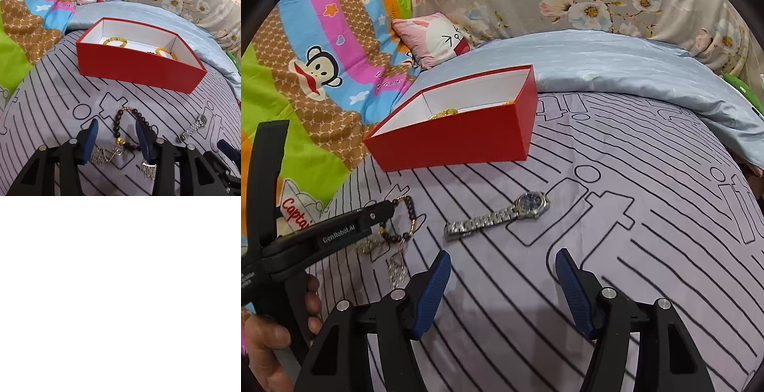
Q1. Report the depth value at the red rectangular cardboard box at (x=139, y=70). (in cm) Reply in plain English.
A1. The camera is separated from the red rectangular cardboard box at (x=139, y=70) by 16.2 cm.

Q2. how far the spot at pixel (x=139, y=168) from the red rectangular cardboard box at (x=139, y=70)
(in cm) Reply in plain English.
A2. A string stretched from the spot at pixel (x=139, y=168) to the red rectangular cardboard box at (x=139, y=70) would measure 13.9 cm.

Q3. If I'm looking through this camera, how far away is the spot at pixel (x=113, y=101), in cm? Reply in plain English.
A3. From the viewpoint of this photo, the spot at pixel (x=113, y=101) is 16.1 cm away.

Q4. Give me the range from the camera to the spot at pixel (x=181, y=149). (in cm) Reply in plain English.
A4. The spot at pixel (x=181, y=149) sits 7.0 cm from the camera.

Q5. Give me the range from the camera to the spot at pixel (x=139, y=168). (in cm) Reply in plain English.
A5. The picture puts the spot at pixel (x=139, y=168) at a depth of 11.2 cm.

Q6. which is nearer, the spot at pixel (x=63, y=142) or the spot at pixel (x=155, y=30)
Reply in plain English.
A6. Looking at the spot at pixel (x=63, y=142) and the spot at pixel (x=155, y=30), what sits nearer the lens is the spot at pixel (x=63, y=142).

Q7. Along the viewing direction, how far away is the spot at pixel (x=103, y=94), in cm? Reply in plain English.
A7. The picture puts the spot at pixel (x=103, y=94) at a depth of 16.6 cm.

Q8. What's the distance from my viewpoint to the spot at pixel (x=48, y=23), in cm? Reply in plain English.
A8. Relative to the camera, the spot at pixel (x=48, y=23) sits at a depth of 23.7 cm.

